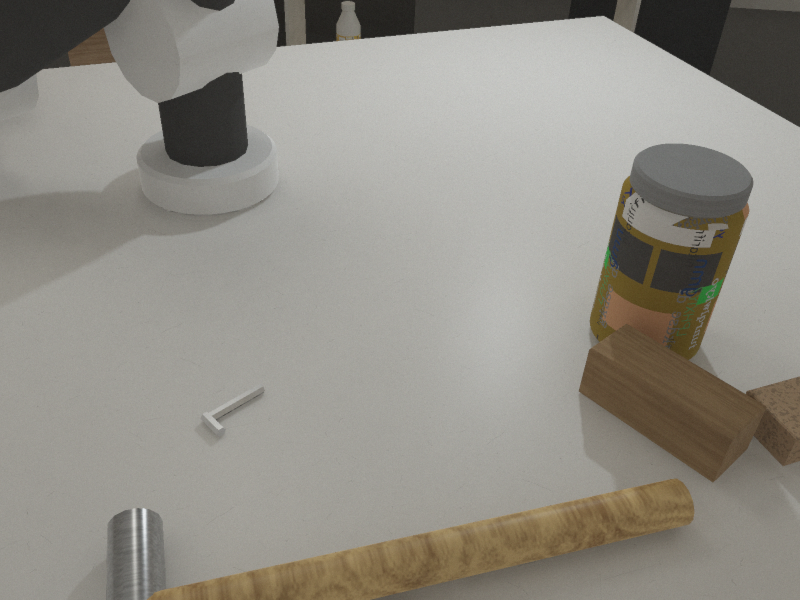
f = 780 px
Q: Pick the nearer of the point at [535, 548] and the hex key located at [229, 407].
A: point at [535, 548]
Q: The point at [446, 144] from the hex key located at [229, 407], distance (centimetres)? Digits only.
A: 40.3
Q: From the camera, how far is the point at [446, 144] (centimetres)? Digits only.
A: 77.5
